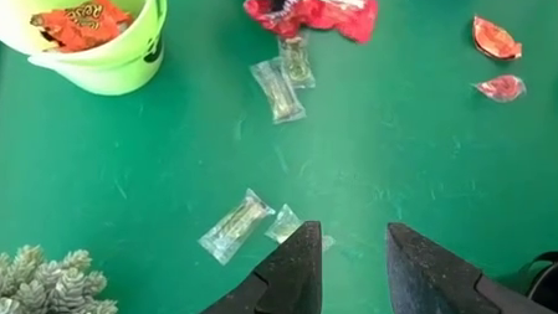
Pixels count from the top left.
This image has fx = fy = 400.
Input: Estimate depth: the point at column 188, row 310.
1: 24.6 centimetres 2: 40.9 centimetres 3: 14.8 centimetres 4: 68.0 centimetres
Output: 2
Input: Please compute the straight-line distance between the point at column 224, row 51 and the point at column 310, row 82.
1: 7.5 centimetres 2: 10.8 centimetres
Output: 2
Input: In this picture, how far from the camera is the point at column 520, row 22?
1: 101.3 centimetres 2: 51.8 centimetres 3: 26.5 centimetres 4: 13.6 centimetres
Output: 2
Input: Could you estimate how far the point at column 503, row 97 is from the camera?
1: 69.3 centimetres 2: 48.1 centimetres
Output: 2
Input: What's the depth of the point at column 495, row 92 in this frame?
1: 32.9 centimetres 2: 69.1 centimetres 3: 47.7 centimetres
Output: 3
Input: Would the point at column 55, row 250 be farther from the viewpoint than the point at column 224, row 51?
1: No 2: Yes
Output: 1
Input: Report the depth value at the point at column 310, row 82.
1: 100.4 centimetres 2: 22.9 centimetres 3: 48.0 centimetres
Output: 3
Input: Using depth, how far is the point at column 495, row 92 from the point at column 55, row 250?
1: 30.7 centimetres 2: 52.4 centimetres
Output: 2
